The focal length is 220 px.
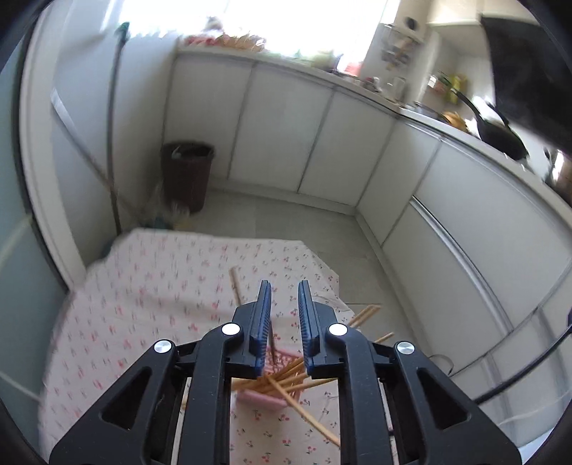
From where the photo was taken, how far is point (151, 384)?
0.04 meters

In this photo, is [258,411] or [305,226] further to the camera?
[305,226]

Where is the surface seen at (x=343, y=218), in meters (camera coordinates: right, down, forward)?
(0.370, -0.102, 1.398)

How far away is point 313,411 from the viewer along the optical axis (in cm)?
27.4

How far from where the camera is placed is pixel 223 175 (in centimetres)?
115.4

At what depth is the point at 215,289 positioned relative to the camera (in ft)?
1.36

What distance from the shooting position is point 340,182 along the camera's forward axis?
1254mm

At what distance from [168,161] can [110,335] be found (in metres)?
0.75

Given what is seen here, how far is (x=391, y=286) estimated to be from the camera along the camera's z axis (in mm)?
990

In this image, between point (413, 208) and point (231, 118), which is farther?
point (231, 118)

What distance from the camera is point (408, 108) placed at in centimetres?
103.3

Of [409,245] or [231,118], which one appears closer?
[409,245]

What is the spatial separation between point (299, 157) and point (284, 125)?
0.647ft

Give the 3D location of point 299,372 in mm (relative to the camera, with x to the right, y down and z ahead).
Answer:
(18, 184, 250)

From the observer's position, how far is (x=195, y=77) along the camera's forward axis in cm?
79.2

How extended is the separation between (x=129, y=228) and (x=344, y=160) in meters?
1.13

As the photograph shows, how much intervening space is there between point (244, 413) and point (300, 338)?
0.18 metres

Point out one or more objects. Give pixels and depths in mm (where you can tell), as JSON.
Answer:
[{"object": "cherry-print cloth", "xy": [150, 286], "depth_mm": 369}, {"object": "brown bin", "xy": [186, 174], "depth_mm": 826}, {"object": "dark chopstick", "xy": [272, 341]}, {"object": "pink holder", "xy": [266, 399], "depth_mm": 204}]
